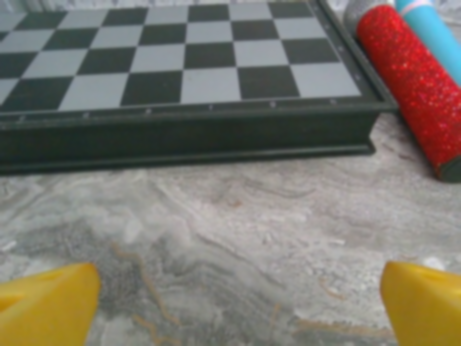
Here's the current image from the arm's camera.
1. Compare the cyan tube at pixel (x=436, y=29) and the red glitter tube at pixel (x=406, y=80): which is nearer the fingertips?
the red glitter tube
